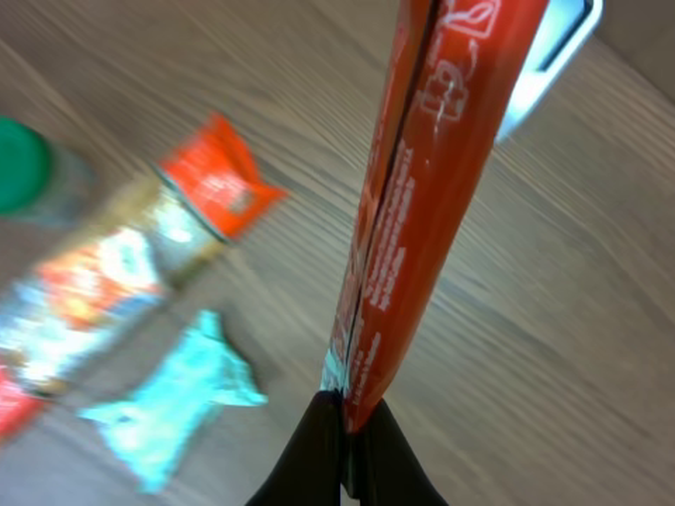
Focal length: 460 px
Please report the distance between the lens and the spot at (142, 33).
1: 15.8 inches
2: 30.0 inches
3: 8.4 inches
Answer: 1
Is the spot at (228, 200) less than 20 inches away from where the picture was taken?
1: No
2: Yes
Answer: 2
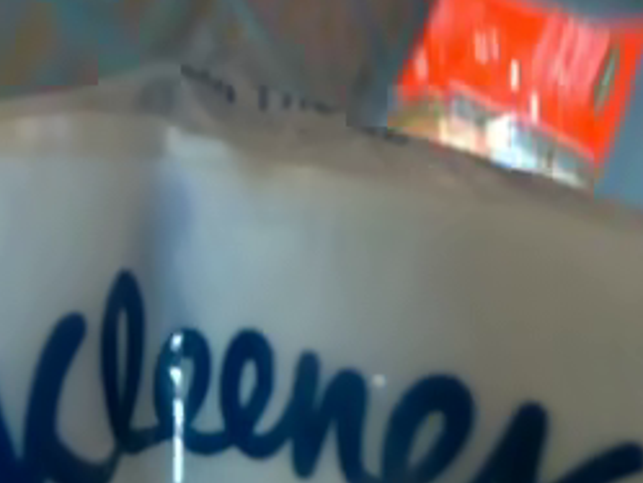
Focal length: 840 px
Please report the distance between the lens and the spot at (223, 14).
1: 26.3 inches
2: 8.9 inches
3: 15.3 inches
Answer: 2
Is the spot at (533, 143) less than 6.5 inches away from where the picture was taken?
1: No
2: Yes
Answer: 1
